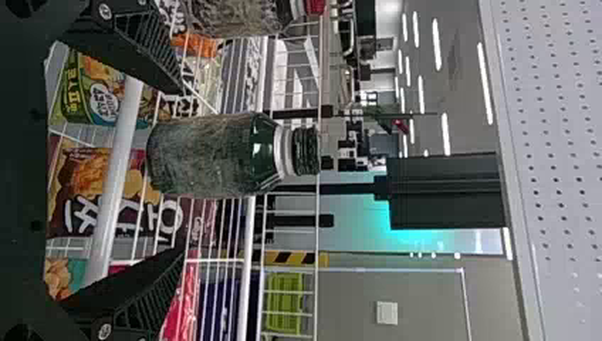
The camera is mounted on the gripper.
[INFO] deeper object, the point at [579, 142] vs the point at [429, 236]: The point at [429, 236]
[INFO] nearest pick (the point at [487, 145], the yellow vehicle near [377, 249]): Yellow vehicle not visible
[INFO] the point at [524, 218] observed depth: 37.5 cm
